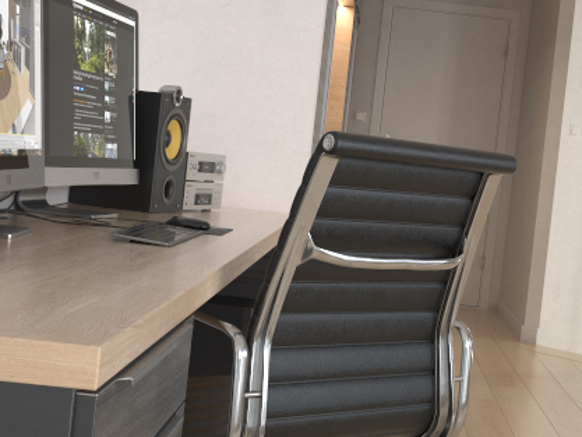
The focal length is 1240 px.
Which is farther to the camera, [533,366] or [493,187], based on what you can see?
[533,366]

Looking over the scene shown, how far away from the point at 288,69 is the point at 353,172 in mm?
2183

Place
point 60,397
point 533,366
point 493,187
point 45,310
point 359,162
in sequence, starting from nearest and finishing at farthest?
point 60,397, point 45,310, point 359,162, point 493,187, point 533,366

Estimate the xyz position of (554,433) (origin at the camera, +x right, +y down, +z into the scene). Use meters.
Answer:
(1.00, 0.82, 4.65)

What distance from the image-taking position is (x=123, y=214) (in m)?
3.24

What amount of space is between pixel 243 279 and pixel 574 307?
13.7ft

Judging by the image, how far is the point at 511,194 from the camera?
8610mm

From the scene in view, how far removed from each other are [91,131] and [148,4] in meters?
1.32

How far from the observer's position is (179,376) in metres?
1.73

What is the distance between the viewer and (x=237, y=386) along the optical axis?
1989mm

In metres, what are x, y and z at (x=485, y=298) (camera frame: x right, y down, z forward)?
(1.38, 0.57, 8.71)

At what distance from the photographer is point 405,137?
871 centimetres

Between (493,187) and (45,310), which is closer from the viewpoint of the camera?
(45,310)

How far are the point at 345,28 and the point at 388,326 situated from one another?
213 inches

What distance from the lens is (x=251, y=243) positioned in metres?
2.68

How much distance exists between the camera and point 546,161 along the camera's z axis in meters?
7.13

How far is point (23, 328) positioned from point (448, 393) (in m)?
1.23

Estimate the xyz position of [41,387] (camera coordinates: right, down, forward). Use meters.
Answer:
(-0.23, 0.16, 1.20)

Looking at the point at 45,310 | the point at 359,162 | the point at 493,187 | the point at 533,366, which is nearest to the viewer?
the point at 45,310

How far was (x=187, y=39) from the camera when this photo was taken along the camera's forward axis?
4.19m

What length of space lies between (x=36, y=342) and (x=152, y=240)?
119cm

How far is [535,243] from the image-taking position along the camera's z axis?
282 inches

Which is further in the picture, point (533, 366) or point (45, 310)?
point (533, 366)
